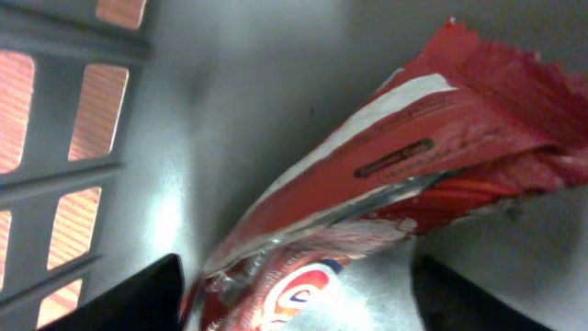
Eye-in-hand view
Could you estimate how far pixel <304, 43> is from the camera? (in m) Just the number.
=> 0.086
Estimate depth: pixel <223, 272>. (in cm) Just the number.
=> 7.8
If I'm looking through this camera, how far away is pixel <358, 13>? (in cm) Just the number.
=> 8.2
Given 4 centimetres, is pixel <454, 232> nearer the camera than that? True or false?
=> False
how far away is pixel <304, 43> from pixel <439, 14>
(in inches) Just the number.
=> 1.4
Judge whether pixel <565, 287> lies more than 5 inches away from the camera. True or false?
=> False
